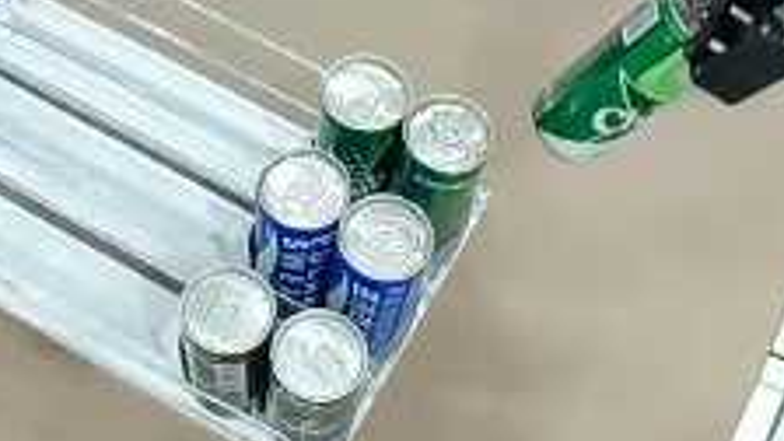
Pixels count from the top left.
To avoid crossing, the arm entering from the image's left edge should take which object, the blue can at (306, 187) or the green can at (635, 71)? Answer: the blue can
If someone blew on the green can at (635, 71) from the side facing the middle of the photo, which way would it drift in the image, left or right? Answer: right
